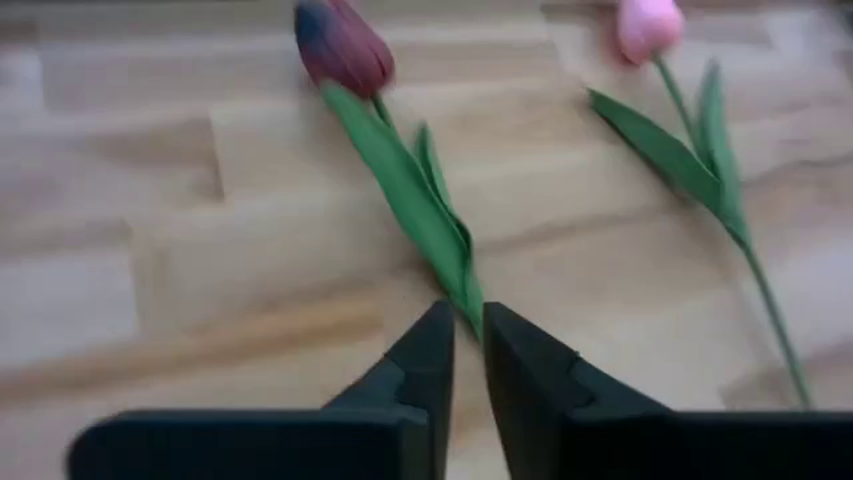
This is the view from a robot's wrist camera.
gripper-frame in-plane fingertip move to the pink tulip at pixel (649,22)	0.10 m to the right and 0.09 m up
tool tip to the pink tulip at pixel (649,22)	0.20 m
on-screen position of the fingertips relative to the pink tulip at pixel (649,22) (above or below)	below
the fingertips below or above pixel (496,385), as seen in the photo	above
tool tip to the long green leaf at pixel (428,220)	0.07 m
